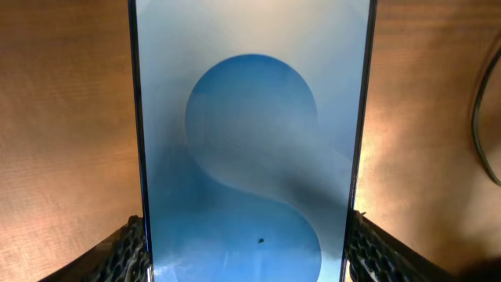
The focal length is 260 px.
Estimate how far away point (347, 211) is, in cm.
9.5
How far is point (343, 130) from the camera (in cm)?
8.8
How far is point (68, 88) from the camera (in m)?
0.16
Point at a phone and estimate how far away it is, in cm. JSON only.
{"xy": [251, 66], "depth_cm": 8.2}
